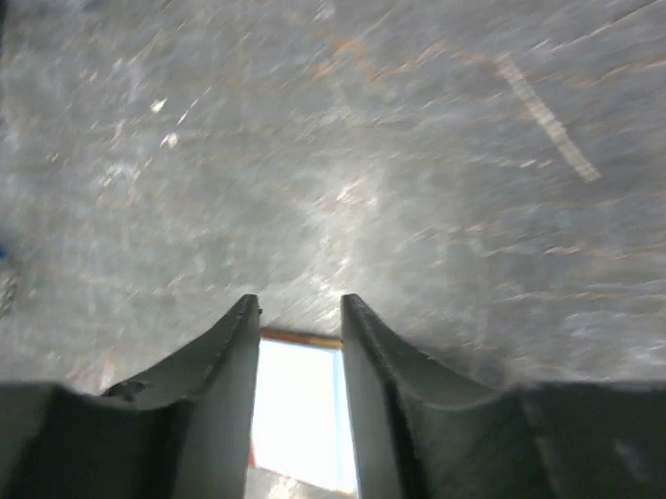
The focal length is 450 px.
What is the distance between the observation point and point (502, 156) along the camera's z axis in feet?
0.712

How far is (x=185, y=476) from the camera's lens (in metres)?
0.062

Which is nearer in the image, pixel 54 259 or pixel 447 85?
pixel 447 85

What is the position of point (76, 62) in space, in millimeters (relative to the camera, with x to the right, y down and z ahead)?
(-187, -137, 315)

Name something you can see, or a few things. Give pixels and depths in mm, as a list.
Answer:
- card holder [297, 396]: 289 mm

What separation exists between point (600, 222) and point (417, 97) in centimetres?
10.2

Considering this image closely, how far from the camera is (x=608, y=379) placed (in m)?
0.216

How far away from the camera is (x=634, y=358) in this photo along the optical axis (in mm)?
211

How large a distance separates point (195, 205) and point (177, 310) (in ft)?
0.264

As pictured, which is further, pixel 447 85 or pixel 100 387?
pixel 100 387

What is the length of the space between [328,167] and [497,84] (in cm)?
9.4

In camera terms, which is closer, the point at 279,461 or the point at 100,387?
the point at 279,461

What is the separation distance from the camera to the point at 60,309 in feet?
1.229

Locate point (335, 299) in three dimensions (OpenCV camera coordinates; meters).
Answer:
(0.001, 0.030, 0.266)

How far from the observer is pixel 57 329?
0.383 metres

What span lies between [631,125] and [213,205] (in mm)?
225

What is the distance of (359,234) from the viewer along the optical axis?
0.827 feet

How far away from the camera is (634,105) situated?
0.194m
